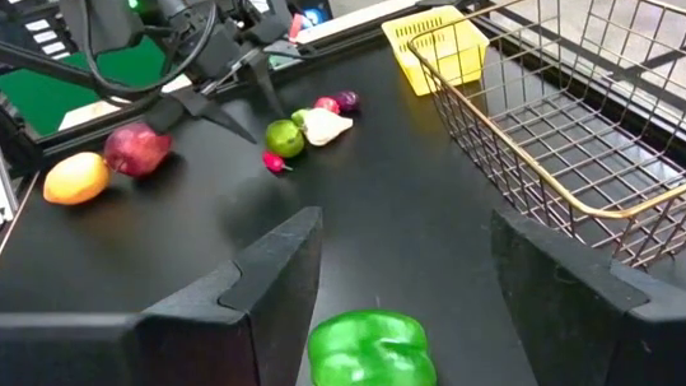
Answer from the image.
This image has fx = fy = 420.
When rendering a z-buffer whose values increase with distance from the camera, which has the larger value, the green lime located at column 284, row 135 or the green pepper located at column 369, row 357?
the green lime
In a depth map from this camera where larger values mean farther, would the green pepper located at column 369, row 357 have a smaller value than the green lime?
yes
